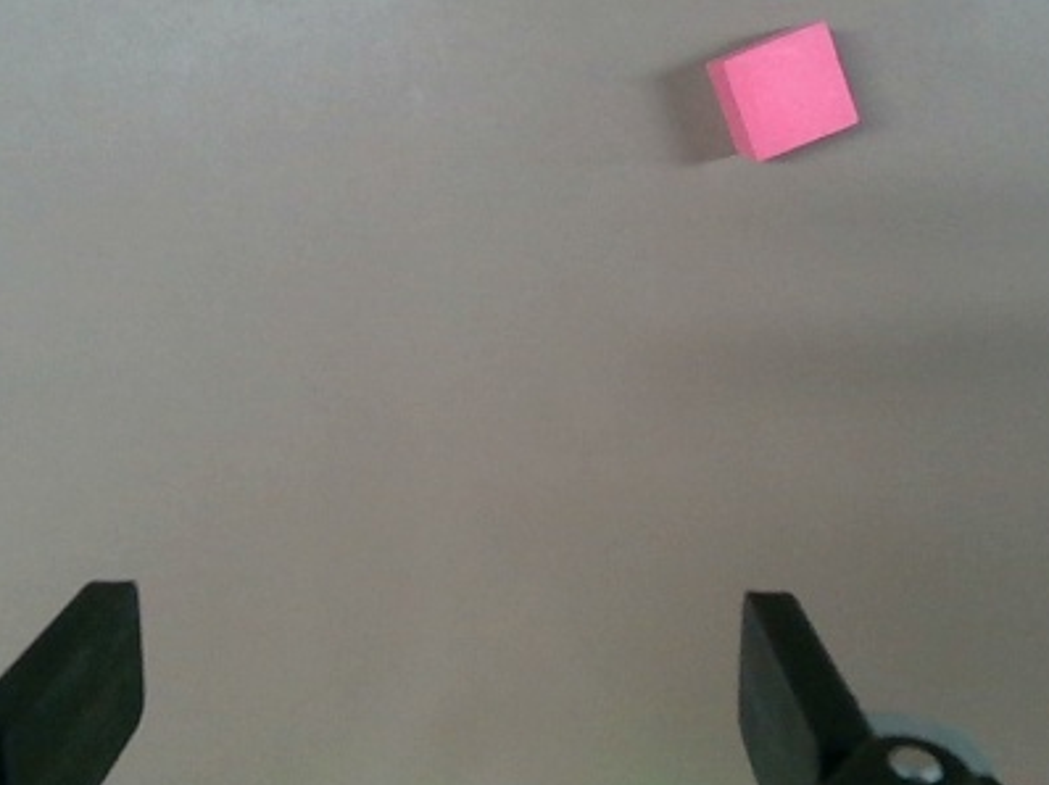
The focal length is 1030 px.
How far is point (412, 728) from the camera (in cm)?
70.3
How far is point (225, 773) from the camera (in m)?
0.72
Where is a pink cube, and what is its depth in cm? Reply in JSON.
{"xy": [781, 90], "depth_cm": 55.6}
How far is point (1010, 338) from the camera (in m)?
0.63
